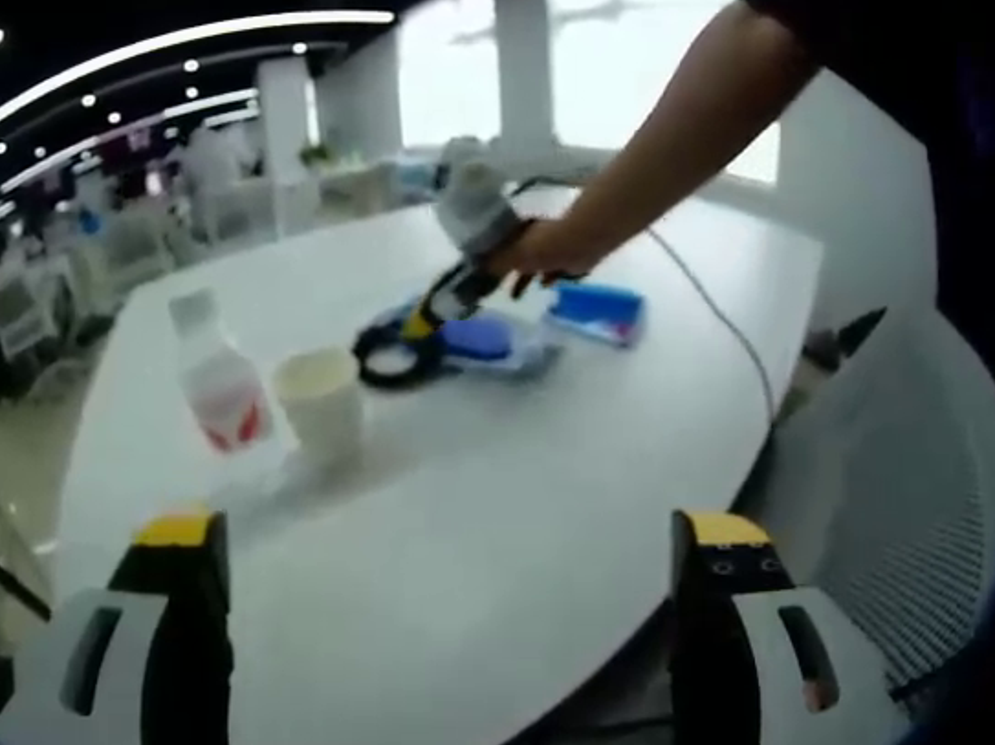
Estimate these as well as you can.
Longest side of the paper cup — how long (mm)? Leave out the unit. 99
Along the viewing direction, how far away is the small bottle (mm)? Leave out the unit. 226
